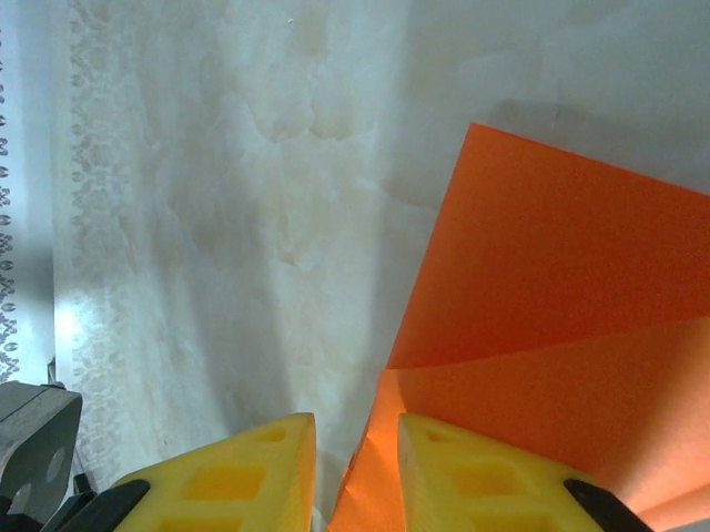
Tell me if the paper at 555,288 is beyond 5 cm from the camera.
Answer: yes
